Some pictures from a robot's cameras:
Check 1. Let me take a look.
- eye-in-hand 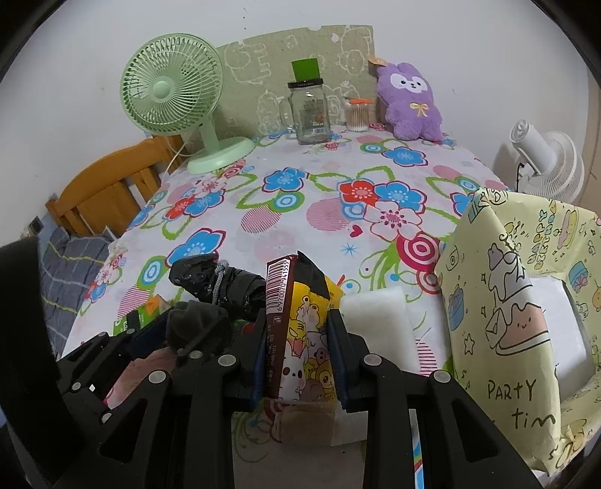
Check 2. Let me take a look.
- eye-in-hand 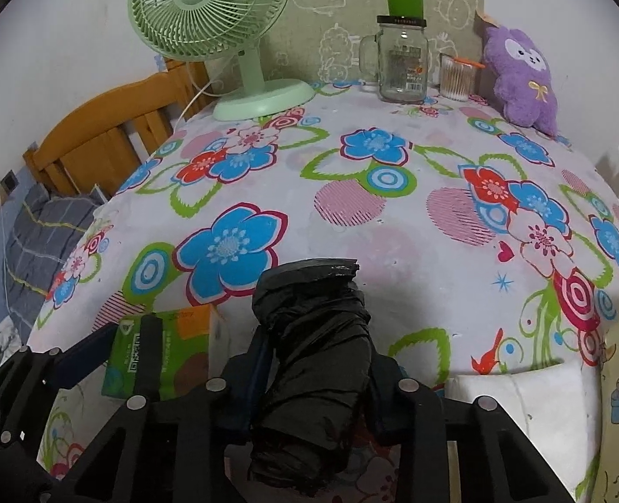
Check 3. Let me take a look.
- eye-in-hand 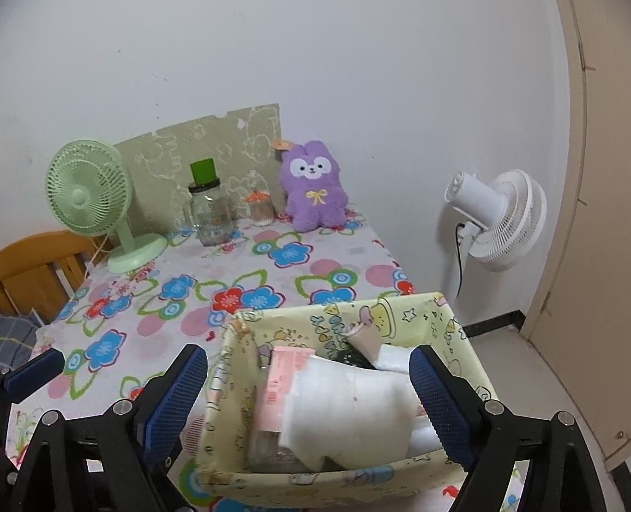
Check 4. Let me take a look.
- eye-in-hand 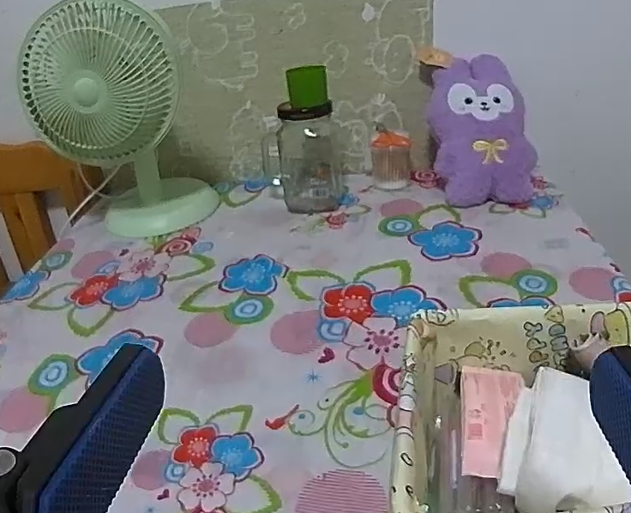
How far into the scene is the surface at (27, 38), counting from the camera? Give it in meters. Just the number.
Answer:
0.536
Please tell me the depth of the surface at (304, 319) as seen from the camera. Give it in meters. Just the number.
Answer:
0.496
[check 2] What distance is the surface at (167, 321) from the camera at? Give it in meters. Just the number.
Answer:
0.124
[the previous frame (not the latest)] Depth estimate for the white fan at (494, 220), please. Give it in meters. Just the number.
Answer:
0.621
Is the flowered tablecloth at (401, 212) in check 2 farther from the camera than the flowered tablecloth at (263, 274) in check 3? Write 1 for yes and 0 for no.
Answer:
0
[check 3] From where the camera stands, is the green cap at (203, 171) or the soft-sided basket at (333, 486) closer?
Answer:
soft-sided basket
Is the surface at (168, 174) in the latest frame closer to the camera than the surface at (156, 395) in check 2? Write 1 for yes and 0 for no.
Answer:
0
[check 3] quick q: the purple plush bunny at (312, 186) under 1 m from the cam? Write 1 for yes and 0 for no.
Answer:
1
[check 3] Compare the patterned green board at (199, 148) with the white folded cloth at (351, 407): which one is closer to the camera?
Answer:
white folded cloth
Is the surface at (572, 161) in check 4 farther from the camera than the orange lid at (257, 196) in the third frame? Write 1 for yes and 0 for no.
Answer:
1
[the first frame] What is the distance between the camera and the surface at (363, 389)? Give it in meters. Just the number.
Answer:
0.067
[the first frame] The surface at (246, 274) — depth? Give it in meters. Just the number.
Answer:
0.197
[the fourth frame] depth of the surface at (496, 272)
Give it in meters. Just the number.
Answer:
0.523
